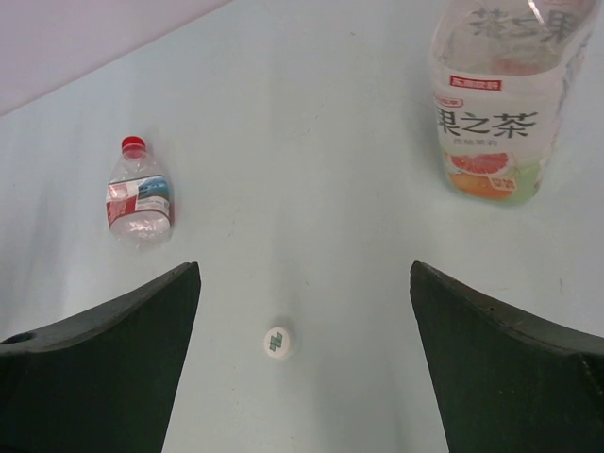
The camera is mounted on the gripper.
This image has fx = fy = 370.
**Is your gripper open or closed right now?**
My gripper is open, with a wide gap between its two black fingers.

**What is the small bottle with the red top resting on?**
A pale, flat surface

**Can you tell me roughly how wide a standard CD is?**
A standard CD is about 12 centimetres across.

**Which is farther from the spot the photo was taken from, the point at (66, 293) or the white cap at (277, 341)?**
Of the two, the point at (66, 293) and the white cap at (277, 341), the farther is the point at (66, 293).

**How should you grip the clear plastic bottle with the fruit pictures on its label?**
Gently around its sides, without squeezing hard

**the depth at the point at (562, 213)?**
Along the camera's viewing axis, the point at (562, 213) is 30.3 cm out.

